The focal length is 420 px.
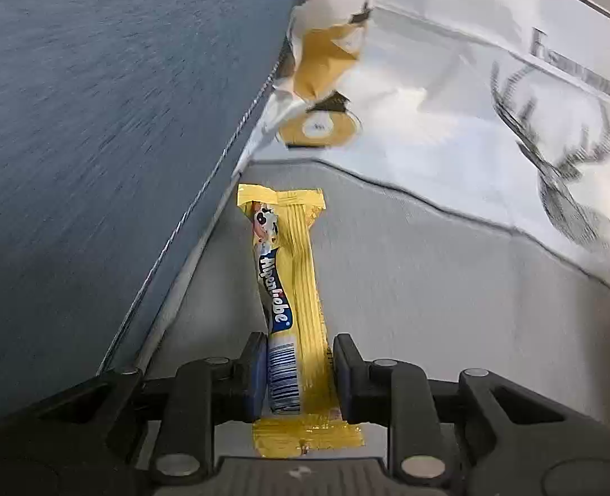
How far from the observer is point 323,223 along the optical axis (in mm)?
255

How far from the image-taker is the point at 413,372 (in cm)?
9.7

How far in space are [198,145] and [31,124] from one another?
0.349 feet

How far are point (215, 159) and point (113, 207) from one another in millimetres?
111

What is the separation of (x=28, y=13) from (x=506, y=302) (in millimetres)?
281

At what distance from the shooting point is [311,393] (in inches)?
5.12

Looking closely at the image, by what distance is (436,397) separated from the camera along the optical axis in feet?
0.297

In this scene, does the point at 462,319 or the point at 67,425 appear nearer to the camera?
the point at 67,425

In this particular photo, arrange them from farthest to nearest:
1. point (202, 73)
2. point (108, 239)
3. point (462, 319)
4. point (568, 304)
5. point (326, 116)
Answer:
point (326, 116) > point (568, 304) > point (462, 319) > point (202, 73) > point (108, 239)

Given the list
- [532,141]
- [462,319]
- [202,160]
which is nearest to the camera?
[202,160]

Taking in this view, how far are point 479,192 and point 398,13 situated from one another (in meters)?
0.180

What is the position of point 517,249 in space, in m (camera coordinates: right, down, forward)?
(0.151, 0.001, 0.270)

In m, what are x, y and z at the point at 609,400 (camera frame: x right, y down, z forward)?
(0.208, 0.104, 0.216)

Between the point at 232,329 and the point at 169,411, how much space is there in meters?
0.134

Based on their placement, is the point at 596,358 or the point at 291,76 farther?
the point at 291,76

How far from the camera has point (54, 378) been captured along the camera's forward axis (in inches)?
4.19

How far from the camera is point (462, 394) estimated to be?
8.7cm

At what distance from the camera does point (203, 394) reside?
0.272 feet

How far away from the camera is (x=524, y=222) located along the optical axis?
0.290 metres

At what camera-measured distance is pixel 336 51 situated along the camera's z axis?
32.9cm

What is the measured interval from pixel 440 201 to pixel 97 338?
23.5 cm

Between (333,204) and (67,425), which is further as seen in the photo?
(333,204)

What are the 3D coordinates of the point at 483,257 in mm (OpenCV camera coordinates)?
(118, 6, 261)
